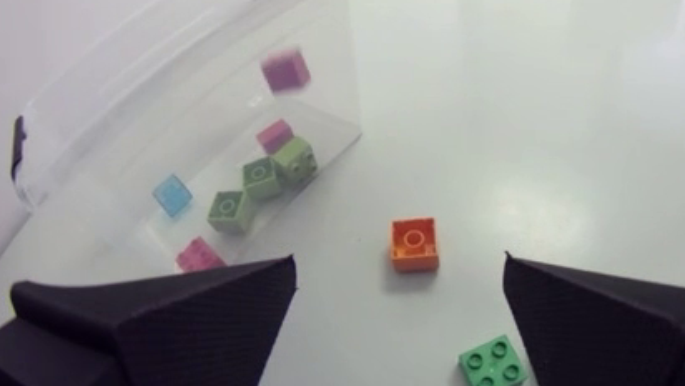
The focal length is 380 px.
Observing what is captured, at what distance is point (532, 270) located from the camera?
8.4 cm

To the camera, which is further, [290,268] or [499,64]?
[499,64]

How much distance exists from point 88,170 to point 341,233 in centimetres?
19.4

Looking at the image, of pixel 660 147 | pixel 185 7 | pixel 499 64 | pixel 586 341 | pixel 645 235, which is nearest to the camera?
pixel 586 341

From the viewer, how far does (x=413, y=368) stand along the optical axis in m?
0.219

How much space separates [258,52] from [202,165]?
82mm

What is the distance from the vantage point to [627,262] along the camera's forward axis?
21.2cm

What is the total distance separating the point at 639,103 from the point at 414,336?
328mm

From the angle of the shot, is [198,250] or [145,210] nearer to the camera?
[145,210]

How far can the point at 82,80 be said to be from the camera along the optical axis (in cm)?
27.5

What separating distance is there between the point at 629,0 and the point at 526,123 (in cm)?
40.8

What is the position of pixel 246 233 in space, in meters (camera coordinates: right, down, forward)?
(-0.081, 0.034, 0.309)

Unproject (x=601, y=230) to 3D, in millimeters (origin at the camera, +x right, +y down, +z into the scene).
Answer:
(192, 32, 235)

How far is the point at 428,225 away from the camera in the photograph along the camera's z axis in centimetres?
26.2

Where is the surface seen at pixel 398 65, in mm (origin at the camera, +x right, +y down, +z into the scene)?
(65, -153, 431)

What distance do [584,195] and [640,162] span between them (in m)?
0.075

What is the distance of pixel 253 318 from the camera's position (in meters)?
0.081

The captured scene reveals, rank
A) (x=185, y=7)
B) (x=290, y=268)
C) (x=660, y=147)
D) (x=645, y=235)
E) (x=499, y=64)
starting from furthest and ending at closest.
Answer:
(x=499, y=64) > (x=185, y=7) > (x=660, y=147) > (x=645, y=235) > (x=290, y=268)

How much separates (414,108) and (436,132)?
0.143ft

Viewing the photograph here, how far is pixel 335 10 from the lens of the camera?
26.0cm

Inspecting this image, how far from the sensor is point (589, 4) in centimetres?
44.3

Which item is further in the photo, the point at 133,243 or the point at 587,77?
the point at 587,77

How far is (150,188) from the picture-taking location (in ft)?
0.703
